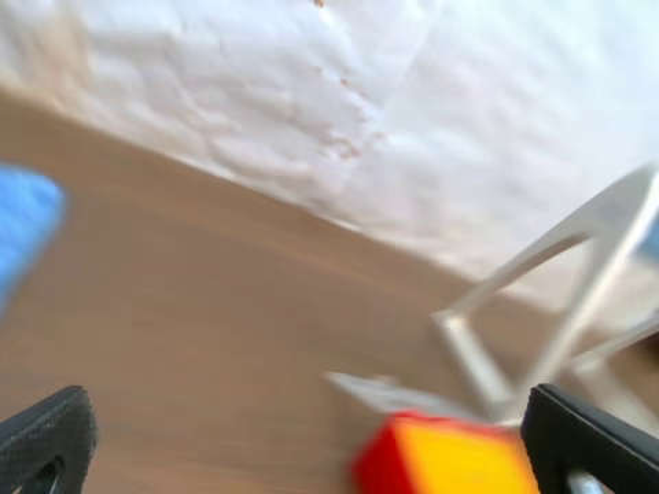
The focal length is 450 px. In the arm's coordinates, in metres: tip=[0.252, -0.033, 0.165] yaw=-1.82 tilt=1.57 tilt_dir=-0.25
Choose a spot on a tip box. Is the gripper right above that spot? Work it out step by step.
Tip box: pixel (444, 459)
Where the gripper would land: below the picture
Error right in the picture ≈ 0.159 m
Error up in the picture ≈ 0.133 m
Picture right, in the arm's axes = (cos(yaw), sin(yaw)) = (cos(-1.82), sin(-1.82)) = (-0.247, -0.969)
Picture up, in the arm's axes = (-sin(yaw), cos(yaw)) = (0.969, -0.247)
Move = error right × picture right + error up × picture up = 0.159 × (-0.247, -0.969) + 0.133 × (0.969, -0.247) = (0.090, -0.187) m
New position = tip + move = (0.252, -0.033) + (0.090, -0.187) = (0.342, -0.220) m
Length of the move = √(0.090² + (-0.187)²) = 0.208 m
Lined up (within 0.02 m)? 0.208 ≥ 0.02, so no
